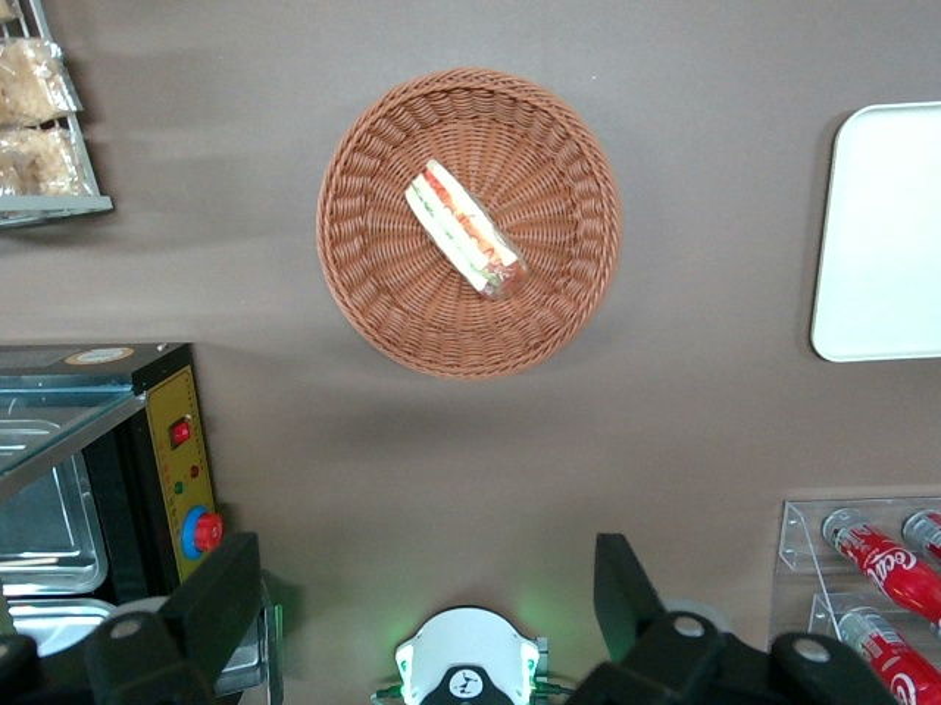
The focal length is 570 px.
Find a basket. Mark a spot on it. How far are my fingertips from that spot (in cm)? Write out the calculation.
Where the fingertips would meet: at (432, 542), depth ≈ 16.3 cm
Basket: at (518, 147), depth ≈ 56.4 cm
Forward = object depth - fingertip depth = 56.4 - 16.3 = 40.1 cm
Right of the fingertips ≈ 5.5 cm
Down from the fingertips ≈ -26.3 cm
Total distance = sqrt(forward^2 + right^2 + down^2) = sqrt(40.1^2 + 5.5^2 + (-26.3)^2) = 48.3 cm
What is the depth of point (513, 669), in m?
0.677
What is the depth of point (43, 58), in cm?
51.3
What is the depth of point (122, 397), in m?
0.516
